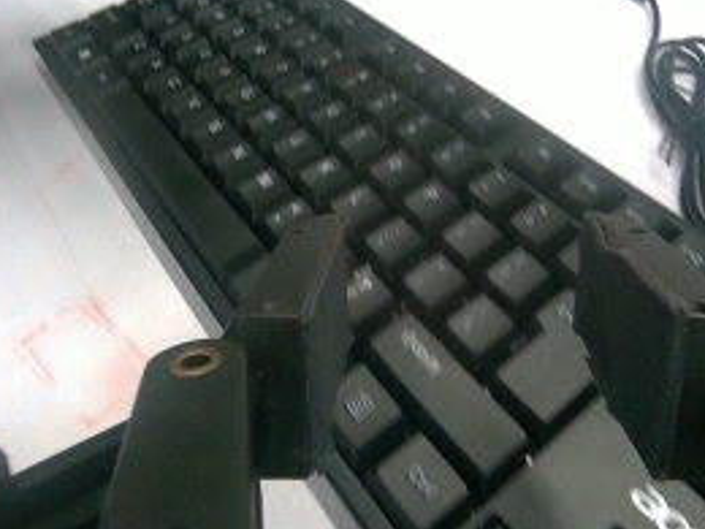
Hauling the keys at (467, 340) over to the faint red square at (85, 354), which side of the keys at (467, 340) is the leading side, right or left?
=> left
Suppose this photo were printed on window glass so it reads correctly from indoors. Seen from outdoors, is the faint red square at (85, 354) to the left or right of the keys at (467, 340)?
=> right
